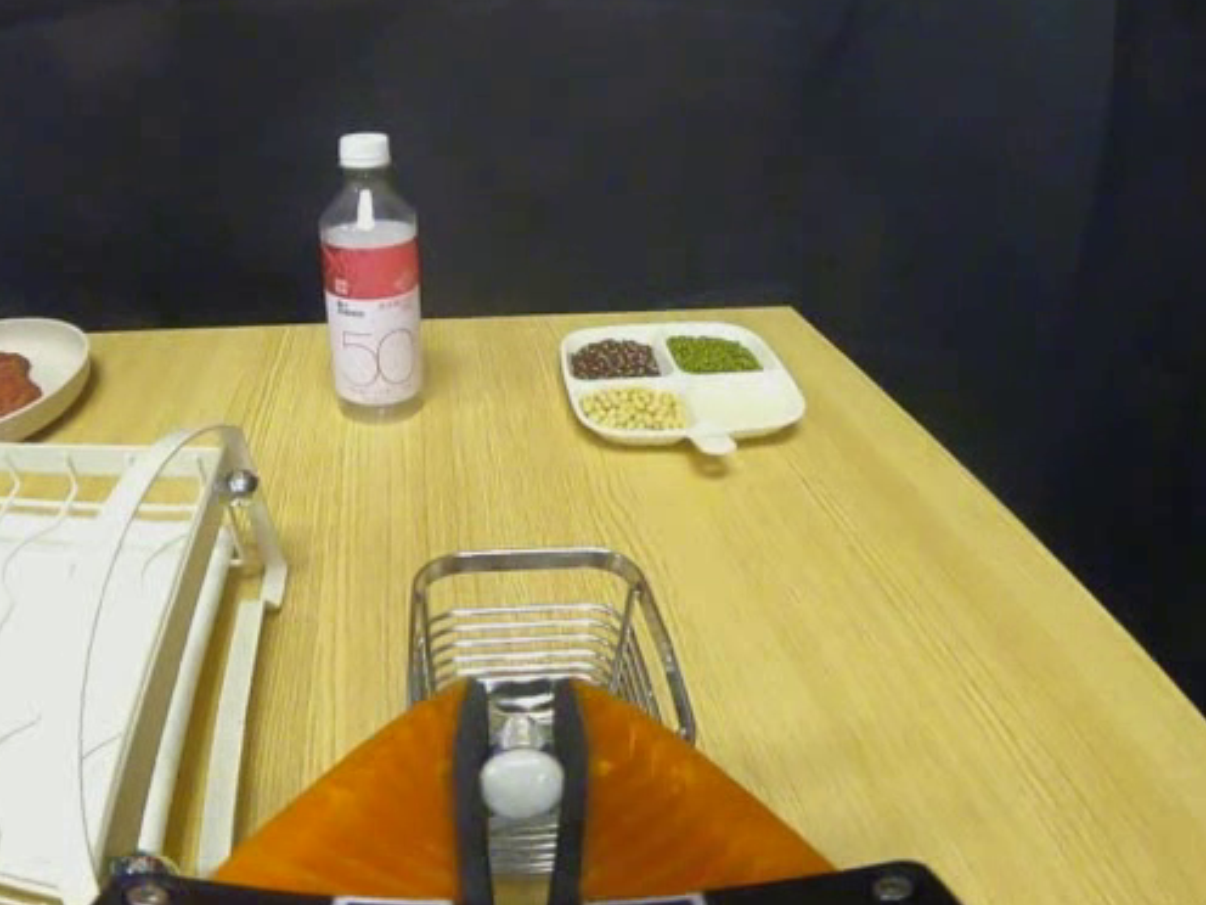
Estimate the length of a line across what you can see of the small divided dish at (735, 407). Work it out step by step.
True size ~ 15.0 cm
Opposite edges: (565, 388), (798, 388)
Apparent size = 798 - 565 = 233 px
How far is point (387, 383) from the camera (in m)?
0.470
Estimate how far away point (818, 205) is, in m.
0.683
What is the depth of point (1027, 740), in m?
0.228
